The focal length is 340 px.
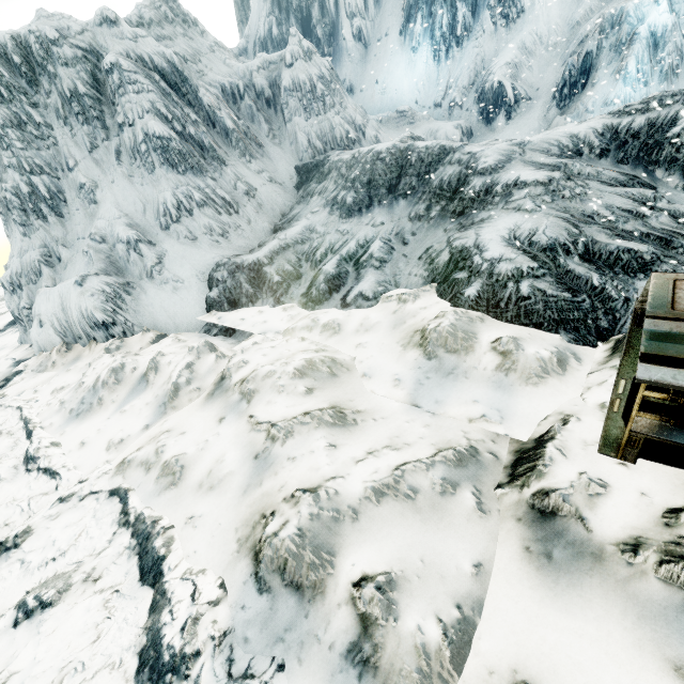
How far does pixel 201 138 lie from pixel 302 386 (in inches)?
543

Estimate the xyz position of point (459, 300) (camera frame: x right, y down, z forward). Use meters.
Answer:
(2.78, -0.98, 8.12)

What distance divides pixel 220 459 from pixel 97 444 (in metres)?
3.88

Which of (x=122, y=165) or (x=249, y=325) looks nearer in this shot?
(x=249, y=325)

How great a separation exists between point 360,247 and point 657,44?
15026 mm

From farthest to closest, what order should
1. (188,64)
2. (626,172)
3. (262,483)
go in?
(188,64)
(626,172)
(262,483)

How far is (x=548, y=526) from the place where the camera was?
422 centimetres

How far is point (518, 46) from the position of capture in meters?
19.0

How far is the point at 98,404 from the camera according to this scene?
30.2 feet

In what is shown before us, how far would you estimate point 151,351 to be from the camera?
11320 mm

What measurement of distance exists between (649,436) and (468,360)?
3.25 metres

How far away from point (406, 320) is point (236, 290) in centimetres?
680

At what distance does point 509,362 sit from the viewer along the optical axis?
6.57m

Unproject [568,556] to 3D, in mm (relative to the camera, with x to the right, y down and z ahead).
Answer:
(2601, 2466, 3936)

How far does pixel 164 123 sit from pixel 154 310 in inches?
320

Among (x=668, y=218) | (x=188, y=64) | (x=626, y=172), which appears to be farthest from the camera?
(x=188, y=64)

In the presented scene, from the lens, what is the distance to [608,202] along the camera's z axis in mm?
8234

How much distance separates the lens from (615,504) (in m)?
4.03

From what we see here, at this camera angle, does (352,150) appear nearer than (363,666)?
No

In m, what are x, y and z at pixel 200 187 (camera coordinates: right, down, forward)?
(-6.16, -6.72, 14.88)

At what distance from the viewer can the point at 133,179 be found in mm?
14664

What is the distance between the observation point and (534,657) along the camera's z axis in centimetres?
338

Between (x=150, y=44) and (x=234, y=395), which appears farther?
(x=150, y=44)
